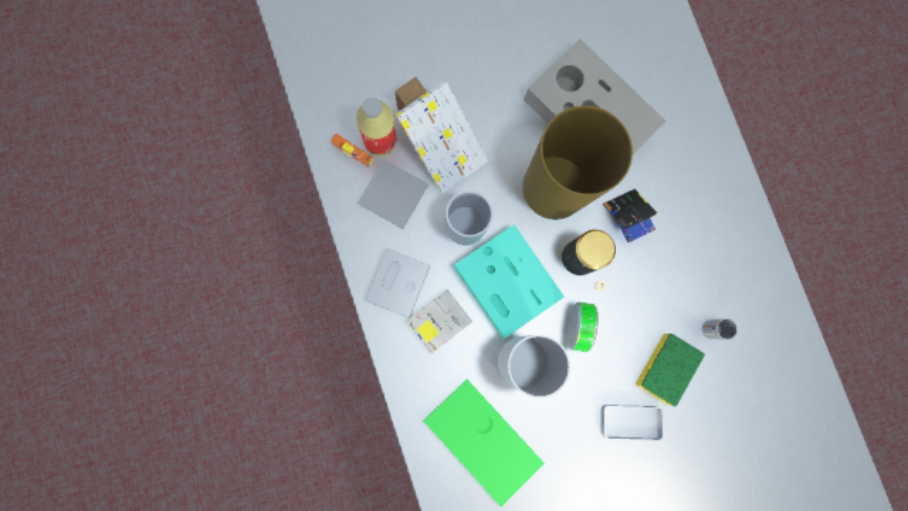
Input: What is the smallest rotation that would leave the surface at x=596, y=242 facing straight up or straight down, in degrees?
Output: 0
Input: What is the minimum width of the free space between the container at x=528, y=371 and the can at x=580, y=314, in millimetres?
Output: 32
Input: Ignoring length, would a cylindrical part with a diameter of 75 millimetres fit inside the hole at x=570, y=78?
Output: No.
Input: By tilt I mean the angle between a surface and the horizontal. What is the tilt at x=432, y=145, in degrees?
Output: 38
